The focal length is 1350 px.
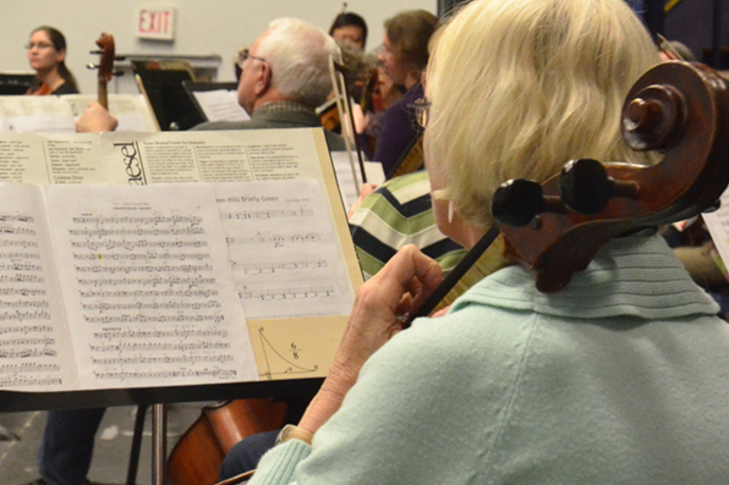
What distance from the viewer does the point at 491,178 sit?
1.12m

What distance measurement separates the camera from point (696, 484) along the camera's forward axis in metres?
1.04

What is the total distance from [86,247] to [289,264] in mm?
306

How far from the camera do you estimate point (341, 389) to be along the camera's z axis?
3.84ft

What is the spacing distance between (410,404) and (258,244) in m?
1.04

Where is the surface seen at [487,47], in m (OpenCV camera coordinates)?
(0.10, -0.16, 1.13)

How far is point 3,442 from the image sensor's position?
423 centimetres

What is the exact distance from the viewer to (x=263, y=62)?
355 cm

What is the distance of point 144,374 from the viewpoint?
1.83 m

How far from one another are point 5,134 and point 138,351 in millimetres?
372

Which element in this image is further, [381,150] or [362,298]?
[381,150]

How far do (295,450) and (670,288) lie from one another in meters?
0.32

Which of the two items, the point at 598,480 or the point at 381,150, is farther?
the point at 381,150

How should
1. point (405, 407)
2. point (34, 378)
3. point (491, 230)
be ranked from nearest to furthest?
point (405, 407) < point (491, 230) < point (34, 378)

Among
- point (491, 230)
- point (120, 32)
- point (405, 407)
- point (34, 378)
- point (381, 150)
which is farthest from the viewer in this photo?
point (120, 32)

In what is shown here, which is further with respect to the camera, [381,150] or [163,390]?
[381,150]

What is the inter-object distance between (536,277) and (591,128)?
0.16 metres

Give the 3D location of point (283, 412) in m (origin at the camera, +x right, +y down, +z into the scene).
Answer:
(-0.16, 0.34, 2.69)

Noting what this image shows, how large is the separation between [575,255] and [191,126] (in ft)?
10.8

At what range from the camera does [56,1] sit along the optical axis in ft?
27.2

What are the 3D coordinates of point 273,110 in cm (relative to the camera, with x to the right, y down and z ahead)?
(-23, -34, 344)

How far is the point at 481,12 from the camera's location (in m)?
1.15

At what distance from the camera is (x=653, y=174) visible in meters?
1.02
